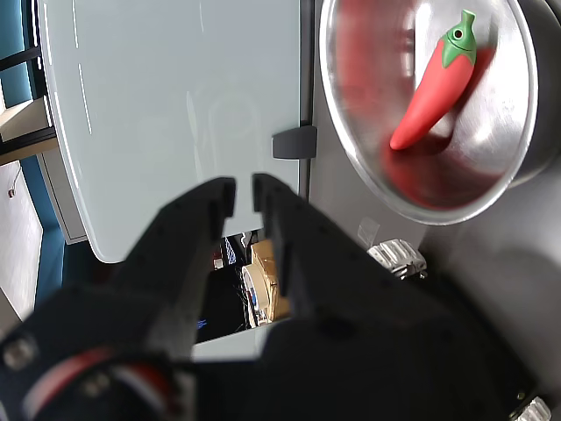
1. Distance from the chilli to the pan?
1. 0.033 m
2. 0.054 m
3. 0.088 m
3
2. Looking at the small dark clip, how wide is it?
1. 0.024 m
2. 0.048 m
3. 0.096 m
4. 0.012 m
2
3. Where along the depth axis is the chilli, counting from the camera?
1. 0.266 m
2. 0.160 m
1
